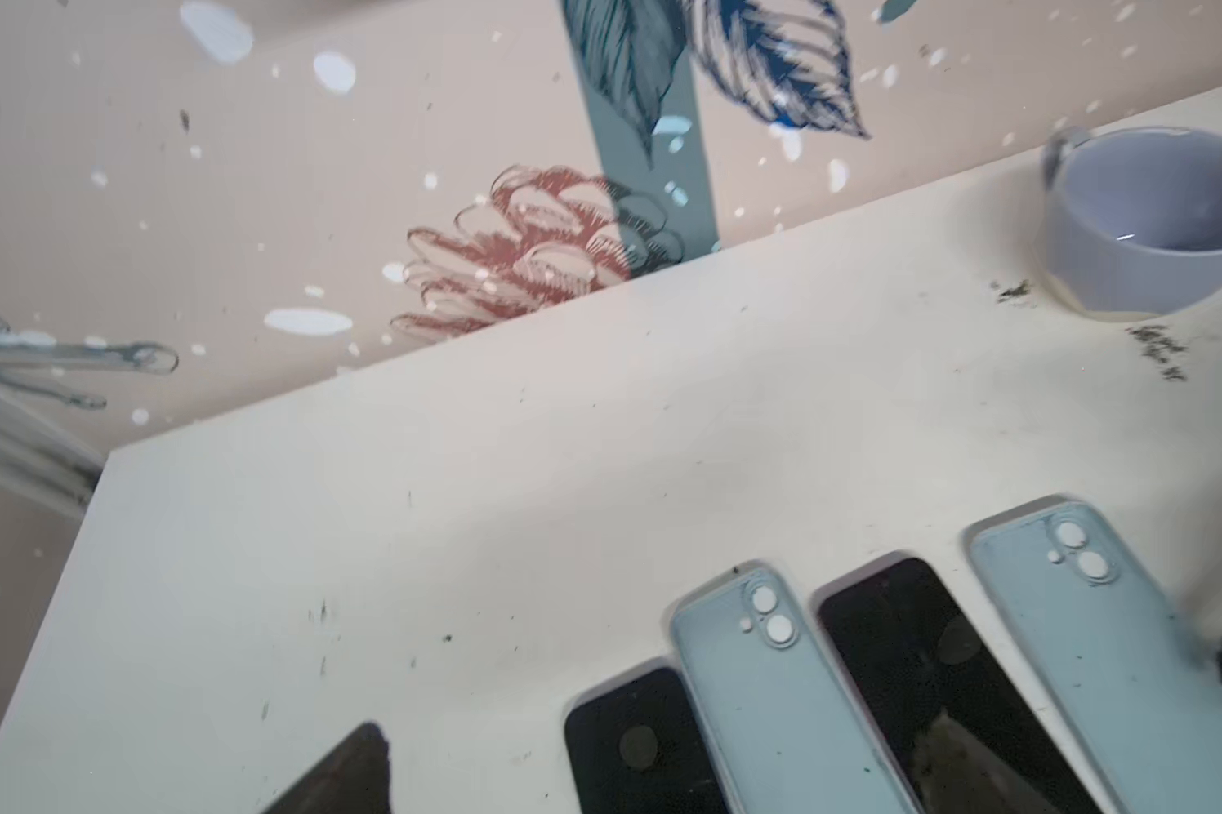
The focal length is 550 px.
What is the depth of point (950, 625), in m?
0.297
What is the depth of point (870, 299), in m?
0.435
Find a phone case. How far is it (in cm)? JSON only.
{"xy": [1206, 780], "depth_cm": 24.9}
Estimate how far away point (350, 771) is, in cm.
8.5
